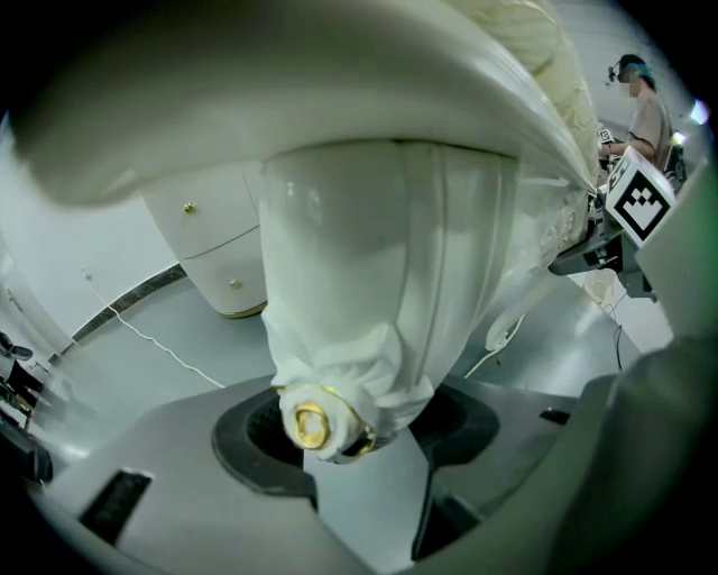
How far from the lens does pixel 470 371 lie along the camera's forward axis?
0.337 meters

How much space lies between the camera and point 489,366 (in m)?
0.332

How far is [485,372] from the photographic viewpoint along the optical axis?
1.077 feet

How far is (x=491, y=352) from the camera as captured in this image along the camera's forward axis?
0.346m

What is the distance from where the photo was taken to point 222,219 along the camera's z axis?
30.8 cm

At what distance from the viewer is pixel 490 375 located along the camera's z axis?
32.1cm

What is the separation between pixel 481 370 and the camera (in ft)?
1.090

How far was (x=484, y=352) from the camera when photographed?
1.148 feet

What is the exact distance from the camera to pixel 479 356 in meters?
0.348
